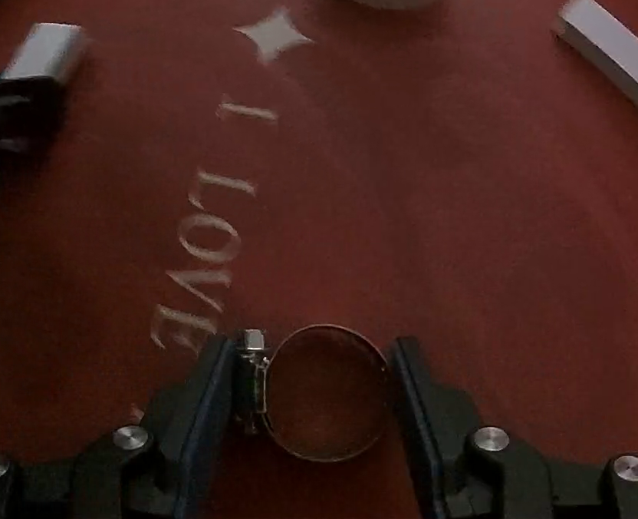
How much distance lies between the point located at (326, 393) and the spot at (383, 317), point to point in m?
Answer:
0.027 meters
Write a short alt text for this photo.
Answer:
Two black gripper fingers are on either side of a round metal ring above a dark red surface with pale lettering.
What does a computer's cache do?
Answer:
It keeps often-used data close at hand so that it can be fetched more quickly.
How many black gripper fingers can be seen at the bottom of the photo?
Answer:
Two
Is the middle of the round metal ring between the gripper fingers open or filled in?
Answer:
It looks open
